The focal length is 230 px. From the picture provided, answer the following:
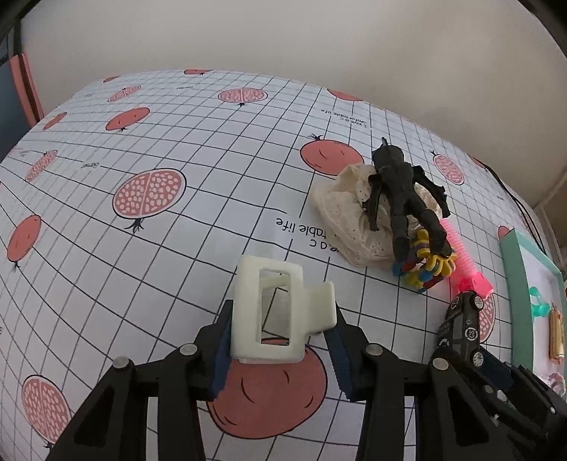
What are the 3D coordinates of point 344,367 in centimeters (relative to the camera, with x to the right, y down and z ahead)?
(2.3, 5.1, 7.4)

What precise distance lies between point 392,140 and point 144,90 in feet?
1.357

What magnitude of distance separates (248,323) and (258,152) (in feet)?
0.546

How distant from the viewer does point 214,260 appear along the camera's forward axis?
14.5 centimetres

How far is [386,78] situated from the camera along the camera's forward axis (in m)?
0.349

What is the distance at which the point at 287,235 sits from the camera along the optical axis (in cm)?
16.3

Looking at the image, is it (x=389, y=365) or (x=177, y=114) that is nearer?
(x=389, y=365)

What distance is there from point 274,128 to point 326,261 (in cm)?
16.6

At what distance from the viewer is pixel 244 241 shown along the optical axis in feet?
0.515

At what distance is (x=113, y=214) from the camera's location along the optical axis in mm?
155

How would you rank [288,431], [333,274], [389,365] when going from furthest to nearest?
[333,274], [288,431], [389,365]

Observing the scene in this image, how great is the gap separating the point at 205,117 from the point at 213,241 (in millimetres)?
178

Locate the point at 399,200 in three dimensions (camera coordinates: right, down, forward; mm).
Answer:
(72, -19, 131)

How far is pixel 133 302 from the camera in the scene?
121mm

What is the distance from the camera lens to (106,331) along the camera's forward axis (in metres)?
0.105

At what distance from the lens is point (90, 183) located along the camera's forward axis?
172 millimetres

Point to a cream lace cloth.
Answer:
(345, 214)

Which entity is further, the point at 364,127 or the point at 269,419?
the point at 364,127

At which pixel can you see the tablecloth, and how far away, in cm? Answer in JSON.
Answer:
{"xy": [166, 252], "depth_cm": 14.4}
